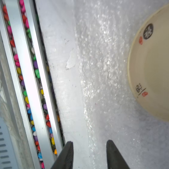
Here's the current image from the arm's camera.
lateral offset of the wrap near column 110, row 94 from the gripper fingers? (Unit: mm) A rough figure will do.
35 mm right
What depth would a depth sensor at the camera report for the wrap near column 110, row 94? (Unit: mm) A rough figure will do.
Approx. 172 mm
